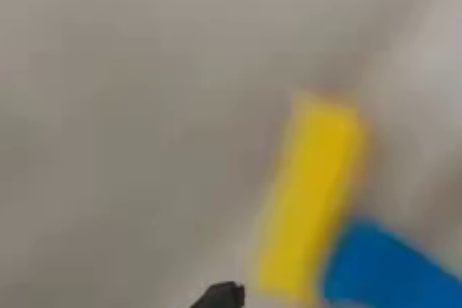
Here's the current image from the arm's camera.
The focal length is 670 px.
1. Moving the yellow block located at x=321, y=157 which way, left or right, would make it more off-centre in the picture?
right
2. Which is safer from a crop that removes the bottom part of the photo, the blue block located at x=380, y=276 or the yellow block located at x=321, y=157?
the yellow block
